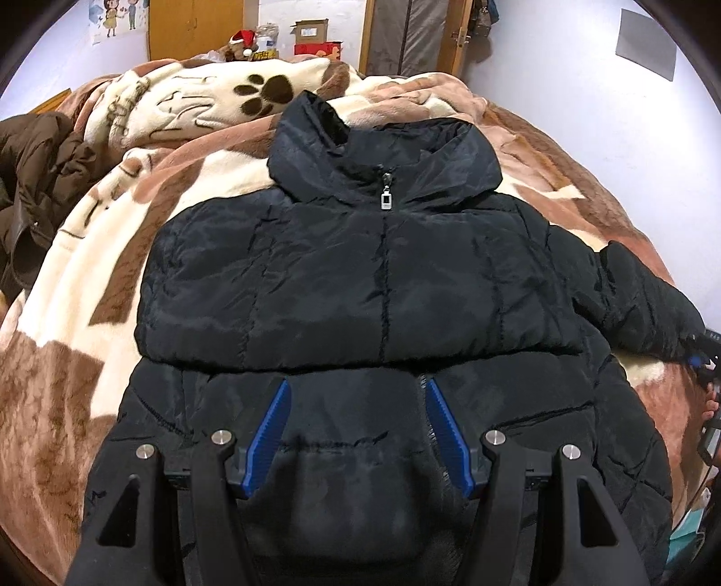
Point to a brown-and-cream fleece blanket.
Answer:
(90, 270)

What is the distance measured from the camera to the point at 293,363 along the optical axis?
17.5cm

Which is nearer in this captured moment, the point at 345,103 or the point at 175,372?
the point at 175,372

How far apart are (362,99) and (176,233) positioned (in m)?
0.478

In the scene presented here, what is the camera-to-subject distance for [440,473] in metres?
0.147

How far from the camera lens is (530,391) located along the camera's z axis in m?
0.176

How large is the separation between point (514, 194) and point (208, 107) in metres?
0.616

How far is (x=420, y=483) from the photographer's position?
0.465ft

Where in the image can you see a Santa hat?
(240, 40)

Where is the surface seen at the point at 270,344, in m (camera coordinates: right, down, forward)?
(-0.058, 0.022, 0.178)

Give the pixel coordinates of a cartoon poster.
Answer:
(112, 17)

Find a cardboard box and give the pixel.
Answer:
(311, 29)

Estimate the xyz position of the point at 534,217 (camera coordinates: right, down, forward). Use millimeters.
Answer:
(225, -119, 287)

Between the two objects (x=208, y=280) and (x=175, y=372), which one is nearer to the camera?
(x=175, y=372)

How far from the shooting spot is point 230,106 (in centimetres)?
40.6

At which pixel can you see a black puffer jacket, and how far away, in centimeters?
(360, 280), 20.0 centimeters

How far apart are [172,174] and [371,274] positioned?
0.419 metres

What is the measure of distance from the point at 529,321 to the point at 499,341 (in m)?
0.041

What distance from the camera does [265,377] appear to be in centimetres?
16.9

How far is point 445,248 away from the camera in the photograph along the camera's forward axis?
22.4 cm

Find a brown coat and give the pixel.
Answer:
[40, 180]

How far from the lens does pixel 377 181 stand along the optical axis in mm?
281
